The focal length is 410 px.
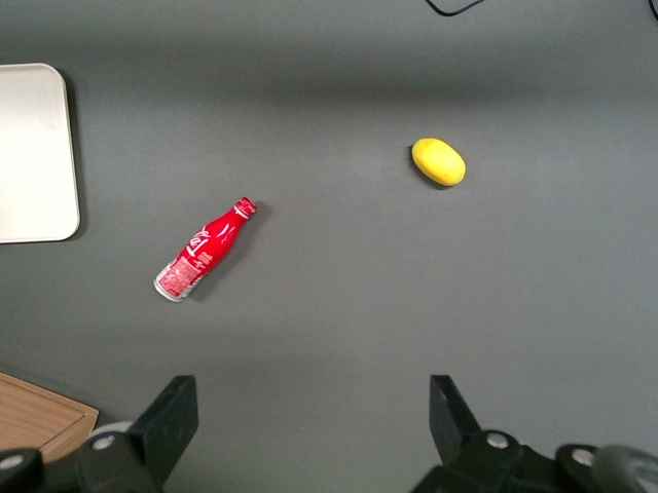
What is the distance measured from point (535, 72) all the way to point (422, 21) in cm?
17.1

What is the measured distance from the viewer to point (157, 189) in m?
0.582

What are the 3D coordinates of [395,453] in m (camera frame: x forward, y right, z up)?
(0.640, 0.094, -0.328)

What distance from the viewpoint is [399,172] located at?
0.581m

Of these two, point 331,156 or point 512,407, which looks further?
point 512,407

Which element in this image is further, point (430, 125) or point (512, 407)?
point (512, 407)

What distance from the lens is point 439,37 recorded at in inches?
22.08

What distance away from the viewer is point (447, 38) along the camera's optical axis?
0.561 m

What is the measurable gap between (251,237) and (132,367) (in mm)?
268

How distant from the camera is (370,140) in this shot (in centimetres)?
57.6

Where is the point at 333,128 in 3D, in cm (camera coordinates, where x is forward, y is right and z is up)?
(57.4, -0.2, 16.2)

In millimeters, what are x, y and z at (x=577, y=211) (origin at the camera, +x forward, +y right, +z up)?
(588, 347, 47)

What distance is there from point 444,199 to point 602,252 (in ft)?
0.803

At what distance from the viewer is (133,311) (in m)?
0.602

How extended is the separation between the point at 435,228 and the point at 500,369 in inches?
9.45

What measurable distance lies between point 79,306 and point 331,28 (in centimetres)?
53.6

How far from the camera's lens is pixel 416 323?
0.608 m

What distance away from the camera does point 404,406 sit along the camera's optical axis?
628 mm

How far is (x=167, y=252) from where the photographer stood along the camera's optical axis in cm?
59.1

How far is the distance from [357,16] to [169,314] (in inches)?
19.64
